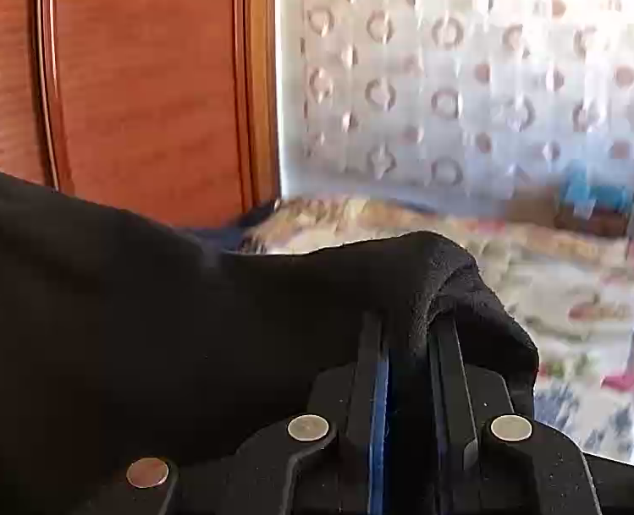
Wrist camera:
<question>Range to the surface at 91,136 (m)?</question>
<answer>1.10m.</answer>
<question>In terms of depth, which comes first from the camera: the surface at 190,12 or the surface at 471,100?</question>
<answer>The surface at 190,12.</answer>
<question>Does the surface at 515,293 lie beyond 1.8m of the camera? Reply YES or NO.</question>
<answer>NO.</answer>
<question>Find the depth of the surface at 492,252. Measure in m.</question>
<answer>1.45m.</answer>
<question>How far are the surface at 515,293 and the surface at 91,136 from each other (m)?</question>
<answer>1.08m.</answer>
